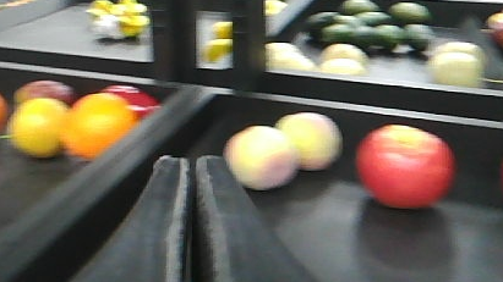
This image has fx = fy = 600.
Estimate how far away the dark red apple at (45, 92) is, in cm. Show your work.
Real size ~ 9.1 cm
Endpoints: (15, 91), (75, 93)
Apparent size = sqrt((75 - 15)**2 + (93 - 91)**2) = 60 px
Distance = focal length * real size / apparent size = 600 * 9.1 / 60 = 91.0 cm
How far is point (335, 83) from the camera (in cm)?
93.4
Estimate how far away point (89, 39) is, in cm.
148.4
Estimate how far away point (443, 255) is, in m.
0.621
